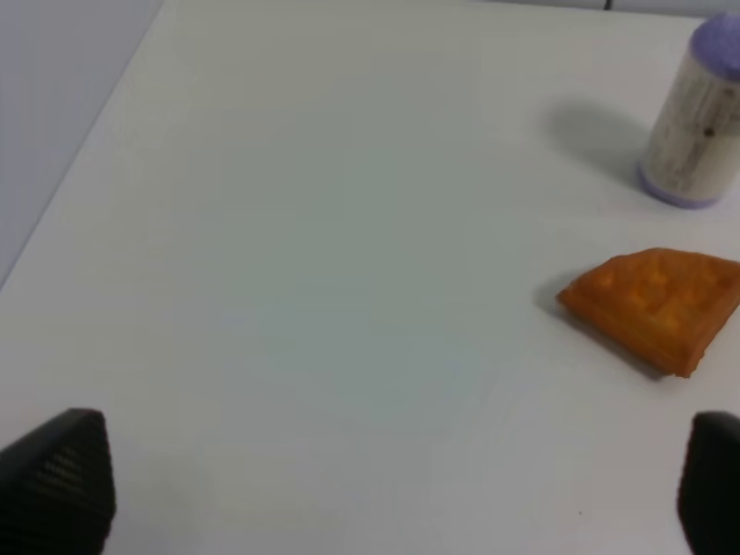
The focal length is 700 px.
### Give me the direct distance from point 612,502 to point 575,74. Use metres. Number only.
0.366

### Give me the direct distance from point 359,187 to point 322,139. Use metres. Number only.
0.060

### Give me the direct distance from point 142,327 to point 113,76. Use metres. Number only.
0.246

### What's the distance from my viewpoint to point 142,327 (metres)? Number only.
0.441

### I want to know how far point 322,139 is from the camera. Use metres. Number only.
0.546

